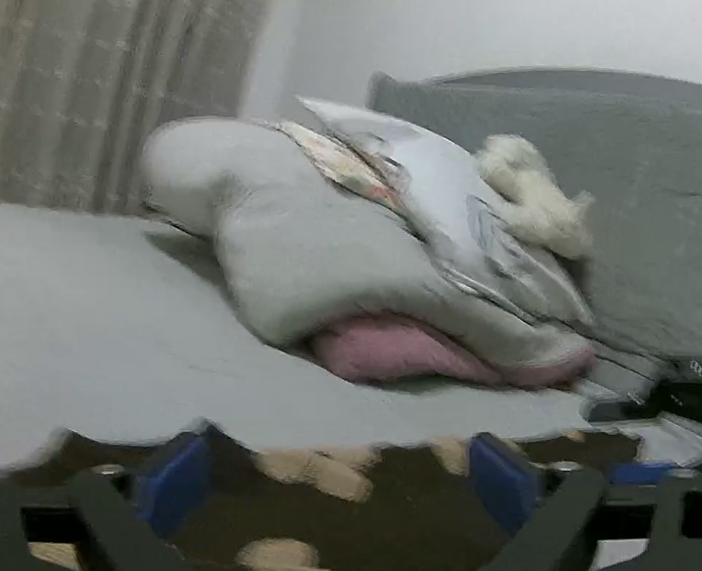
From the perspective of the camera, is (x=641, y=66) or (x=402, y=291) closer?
(x=402, y=291)

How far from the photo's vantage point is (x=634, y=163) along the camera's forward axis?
959mm

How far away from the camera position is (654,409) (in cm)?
28.2

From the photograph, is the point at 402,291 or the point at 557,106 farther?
the point at 557,106

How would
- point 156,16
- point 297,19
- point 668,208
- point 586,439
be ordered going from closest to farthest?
point 586,439
point 668,208
point 156,16
point 297,19

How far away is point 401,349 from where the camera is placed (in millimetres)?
688

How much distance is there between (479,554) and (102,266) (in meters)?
0.810

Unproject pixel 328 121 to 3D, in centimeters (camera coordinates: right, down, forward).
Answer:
(-4.5, -33.7, 107.0)

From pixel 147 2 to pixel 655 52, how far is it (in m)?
2.044

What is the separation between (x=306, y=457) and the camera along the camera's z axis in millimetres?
416

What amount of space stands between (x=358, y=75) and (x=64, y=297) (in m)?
1.717

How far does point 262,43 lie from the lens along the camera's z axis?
8.067 feet

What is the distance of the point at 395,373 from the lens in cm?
68.3

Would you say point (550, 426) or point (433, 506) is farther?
point (550, 426)

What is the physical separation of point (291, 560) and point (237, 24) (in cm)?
255.3

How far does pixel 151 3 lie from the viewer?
6.787ft

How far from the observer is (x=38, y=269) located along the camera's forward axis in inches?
31.06

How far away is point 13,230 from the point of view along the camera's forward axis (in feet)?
3.298

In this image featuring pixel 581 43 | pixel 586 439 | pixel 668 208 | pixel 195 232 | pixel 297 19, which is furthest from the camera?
pixel 297 19

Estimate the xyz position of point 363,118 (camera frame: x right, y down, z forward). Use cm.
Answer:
(2.7, -33.6, 105.0)

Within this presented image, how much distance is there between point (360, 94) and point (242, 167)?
135.9 cm

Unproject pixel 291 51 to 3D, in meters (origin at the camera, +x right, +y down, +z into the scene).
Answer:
(-0.296, -1.186, 2.534)

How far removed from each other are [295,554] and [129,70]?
7.670 feet
